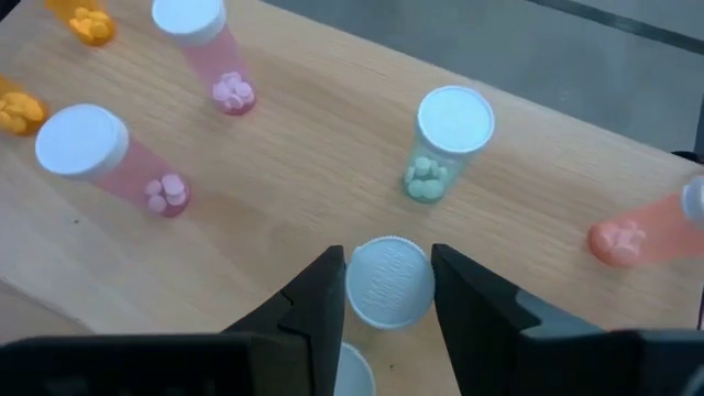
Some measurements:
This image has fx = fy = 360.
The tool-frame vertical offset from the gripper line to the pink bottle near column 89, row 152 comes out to 0.029 m up.
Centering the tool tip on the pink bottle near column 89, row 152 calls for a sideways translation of 0.099 m to the left.
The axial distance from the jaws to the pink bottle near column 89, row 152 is 0.018 m.
